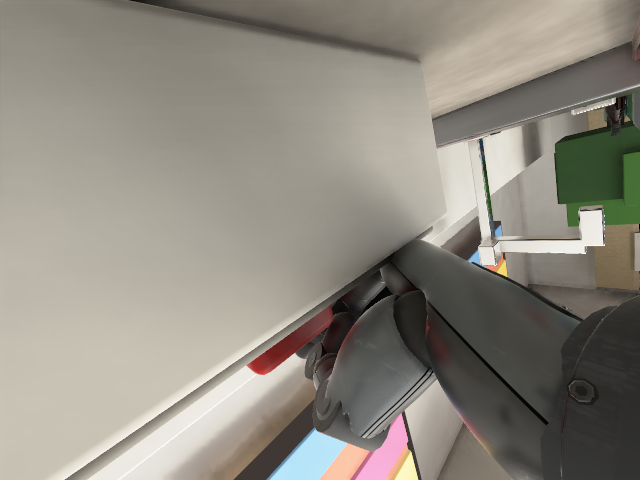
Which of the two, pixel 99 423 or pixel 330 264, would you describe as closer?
pixel 99 423

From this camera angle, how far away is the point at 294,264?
2.79 inches

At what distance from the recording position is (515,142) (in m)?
1.437

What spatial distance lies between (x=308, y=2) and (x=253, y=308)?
0.079 meters

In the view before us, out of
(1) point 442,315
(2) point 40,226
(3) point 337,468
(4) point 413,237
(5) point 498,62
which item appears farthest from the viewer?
(3) point 337,468

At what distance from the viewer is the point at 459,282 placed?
74 millimetres

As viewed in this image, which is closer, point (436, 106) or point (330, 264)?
point (330, 264)

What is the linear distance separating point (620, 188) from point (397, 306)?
1.936m

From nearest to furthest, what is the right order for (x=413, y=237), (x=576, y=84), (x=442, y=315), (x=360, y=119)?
(x=442, y=315) → (x=360, y=119) → (x=413, y=237) → (x=576, y=84)

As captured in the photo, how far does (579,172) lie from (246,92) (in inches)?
76.92

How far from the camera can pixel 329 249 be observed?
79 millimetres

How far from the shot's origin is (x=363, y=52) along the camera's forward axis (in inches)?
3.63

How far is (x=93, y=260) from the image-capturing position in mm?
44

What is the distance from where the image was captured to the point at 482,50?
13.6 cm

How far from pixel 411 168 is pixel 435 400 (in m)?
2.036

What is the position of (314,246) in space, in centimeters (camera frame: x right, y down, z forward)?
(-0.2, 0.2, 7.6)

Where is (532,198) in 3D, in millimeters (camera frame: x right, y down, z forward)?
(2609, -510, 3094)

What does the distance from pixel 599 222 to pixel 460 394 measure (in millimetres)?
779

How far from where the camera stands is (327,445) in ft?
2.764

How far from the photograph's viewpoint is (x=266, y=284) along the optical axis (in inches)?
2.56

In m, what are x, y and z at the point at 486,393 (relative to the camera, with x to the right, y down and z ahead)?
(0.035, 0.032, 0.053)

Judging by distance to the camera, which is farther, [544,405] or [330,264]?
[330,264]

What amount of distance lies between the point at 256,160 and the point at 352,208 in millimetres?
37
